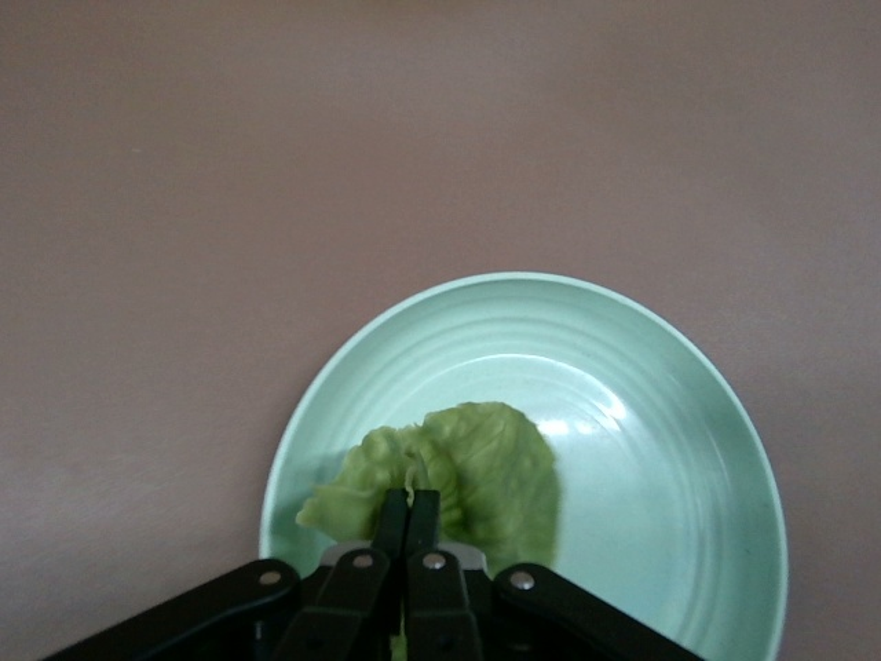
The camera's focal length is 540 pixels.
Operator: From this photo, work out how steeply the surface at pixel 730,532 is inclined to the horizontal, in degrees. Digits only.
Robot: 38
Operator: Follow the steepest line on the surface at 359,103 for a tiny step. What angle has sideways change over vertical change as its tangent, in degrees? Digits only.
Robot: 90
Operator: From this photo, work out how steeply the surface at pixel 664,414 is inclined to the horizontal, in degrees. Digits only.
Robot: 26
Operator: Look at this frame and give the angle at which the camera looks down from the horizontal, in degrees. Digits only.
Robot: 73
